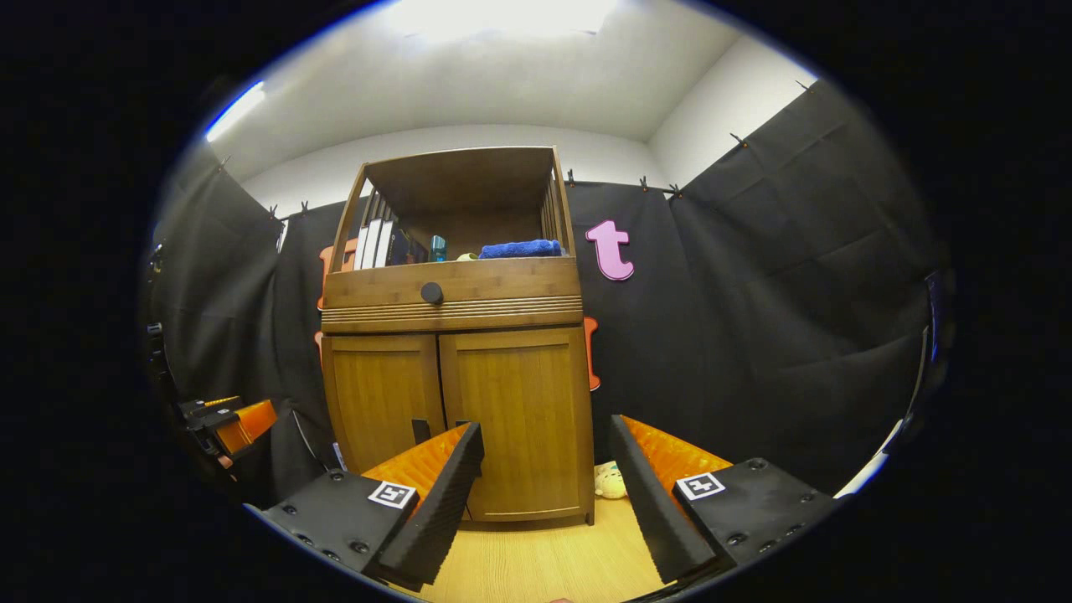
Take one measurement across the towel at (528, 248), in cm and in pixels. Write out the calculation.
Physical size ≈ 17.1 cm
Opposite edges: (481, 250), (560, 247)
Apparent size = sqrt((560 - 481)^2 + (250 - 247)^2) = 79 px
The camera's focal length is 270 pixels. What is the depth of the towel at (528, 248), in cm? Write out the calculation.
Depth = focal length * physical size / apparent size = 270 * 17.1 / 79 = 58.4 cm
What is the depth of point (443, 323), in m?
0.481
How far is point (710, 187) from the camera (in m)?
0.900
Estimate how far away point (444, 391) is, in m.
0.468
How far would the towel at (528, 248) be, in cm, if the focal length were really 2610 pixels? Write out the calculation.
Depth = focal length * physical size / apparent size = 2610 * 17.1 / 79 = 564.9 cm
